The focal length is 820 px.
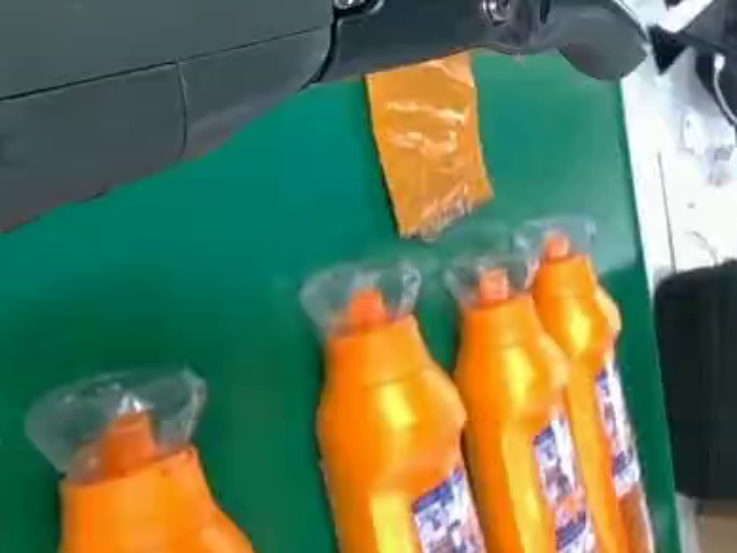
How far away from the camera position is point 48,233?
1.016 ft

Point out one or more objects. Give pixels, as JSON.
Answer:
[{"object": "sheet", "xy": [432, 144]}]

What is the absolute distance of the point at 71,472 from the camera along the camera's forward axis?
295 mm

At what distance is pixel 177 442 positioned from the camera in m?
0.300

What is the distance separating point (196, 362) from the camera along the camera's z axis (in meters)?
0.360
